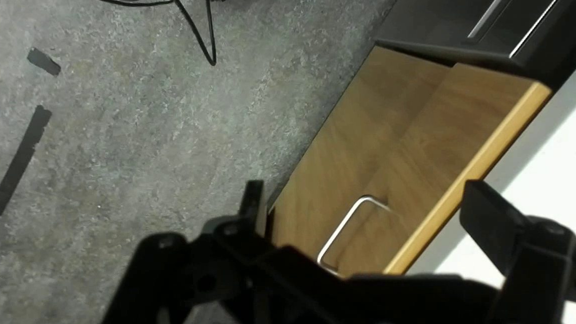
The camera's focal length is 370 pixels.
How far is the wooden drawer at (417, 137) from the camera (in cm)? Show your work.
Actual size ≈ 28.4 cm
Edges: (333, 265), (465, 65)
Size in the image = √((465 - 333)² + (265 - 65)²) = 240 px
Distance = focal length · actual size / size in the image = 370 · 28.4 / 240 = 43.8 cm
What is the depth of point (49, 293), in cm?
146.6
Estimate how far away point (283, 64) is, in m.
1.146
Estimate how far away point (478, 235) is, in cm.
14.5
